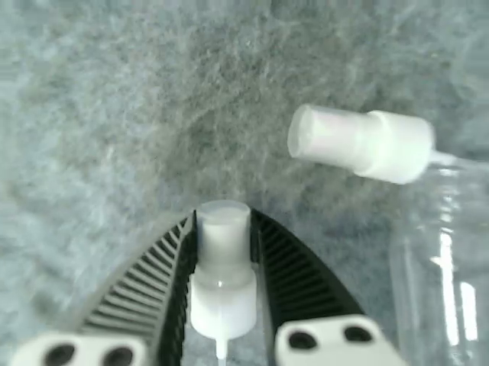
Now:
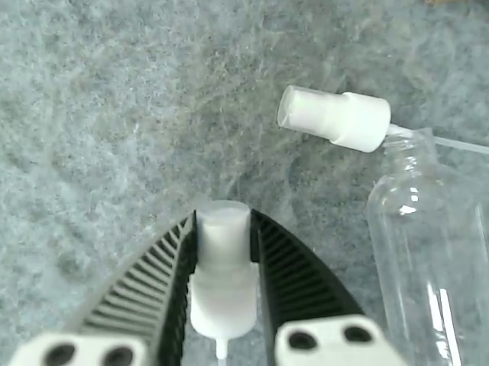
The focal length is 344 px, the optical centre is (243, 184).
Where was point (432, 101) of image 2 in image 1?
[482, 119]
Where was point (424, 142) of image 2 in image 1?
[464, 168]
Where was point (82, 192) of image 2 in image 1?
[50, 225]
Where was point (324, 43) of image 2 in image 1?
[350, 39]
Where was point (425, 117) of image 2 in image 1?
[470, 138]
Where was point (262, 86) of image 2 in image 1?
[268, 97]
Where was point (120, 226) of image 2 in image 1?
[100, 266]
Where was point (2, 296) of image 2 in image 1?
out of view
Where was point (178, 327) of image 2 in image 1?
on the gripper
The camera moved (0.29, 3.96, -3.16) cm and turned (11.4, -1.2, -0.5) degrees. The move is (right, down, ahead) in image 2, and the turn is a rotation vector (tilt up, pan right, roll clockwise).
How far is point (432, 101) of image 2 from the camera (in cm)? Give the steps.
Same point in image 1: (482, 119)
Lens distortion: small
Without the rotation = (482, 119) rotated by (-11.4, 1.2, 0.5) degrees = (489, 190)
Shift in y = 190 - 101 = 89 px
Pixels from centre = 190 - 184 = 6 px
Depth = (focal length * move down - pixels from centre * move ahead) / shift = (344 * 3.96 - 6 * (-3.16)) / 89 = (1362.24 - (-18.96)) / 89 = 1381.2 / 89 = 15.5 cm
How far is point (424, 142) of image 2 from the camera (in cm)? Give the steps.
Same point in image 1: (464, 168)
Lens distortion: small
Without the rotation = (464, 168) rotated by (-11.4, 1.2, 0.5) degrees = (477, 239)
Shift in y = 239 - 142 = 97 px
Pixels from centre = 239 - 184 = 55 px
Depth = (focal length * move down - pixels from centre * move ahead) / shift = (344 * 3.96 - 55 * (-3.16)) / 97 = (1362.24 - (-173.8)) / 97 = 1536.04 / 97 = 15.8 cm
